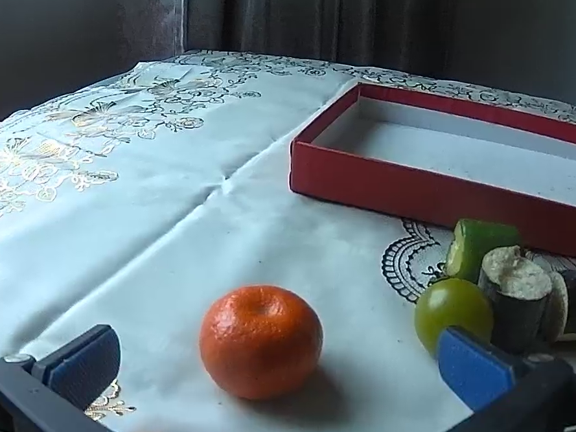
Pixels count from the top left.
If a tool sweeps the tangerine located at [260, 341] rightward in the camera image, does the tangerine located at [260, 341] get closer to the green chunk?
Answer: yes
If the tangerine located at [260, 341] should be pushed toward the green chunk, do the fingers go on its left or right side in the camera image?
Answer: left
